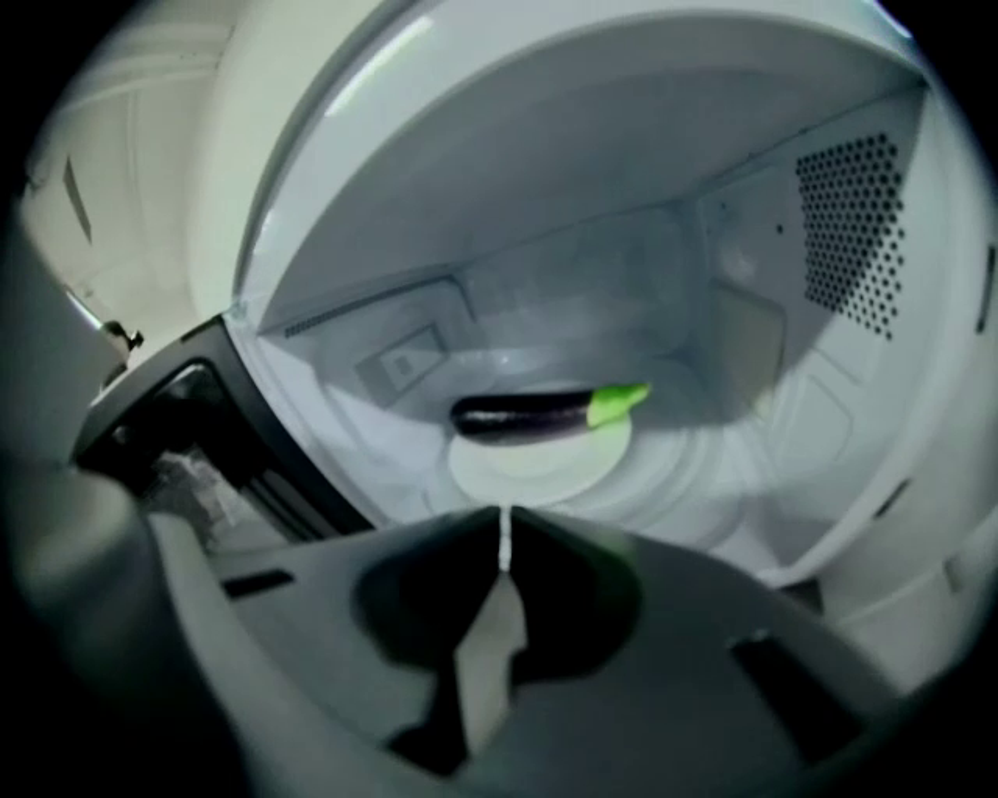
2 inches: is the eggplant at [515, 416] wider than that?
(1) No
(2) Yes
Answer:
(1) No
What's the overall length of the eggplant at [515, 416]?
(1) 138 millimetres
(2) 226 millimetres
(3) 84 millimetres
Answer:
(1) 138 millimetres
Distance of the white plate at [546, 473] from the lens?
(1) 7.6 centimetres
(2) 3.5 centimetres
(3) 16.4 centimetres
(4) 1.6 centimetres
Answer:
(3) 16.4 centimetres
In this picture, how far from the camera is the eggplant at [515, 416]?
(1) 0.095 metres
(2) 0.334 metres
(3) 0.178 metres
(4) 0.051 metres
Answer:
(3) 0.178 metres
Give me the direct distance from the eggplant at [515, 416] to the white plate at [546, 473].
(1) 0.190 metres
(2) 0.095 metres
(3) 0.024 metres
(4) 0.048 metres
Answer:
(4) 0.048 metres
